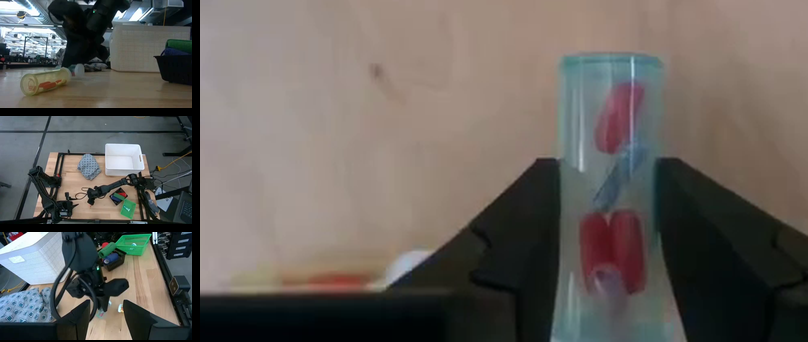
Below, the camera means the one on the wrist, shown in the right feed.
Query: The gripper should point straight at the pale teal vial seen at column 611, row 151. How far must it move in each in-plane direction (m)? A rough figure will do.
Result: Left: 0.00 metres; up: 0.01 metres
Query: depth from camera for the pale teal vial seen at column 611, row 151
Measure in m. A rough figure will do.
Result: 0.10 metres
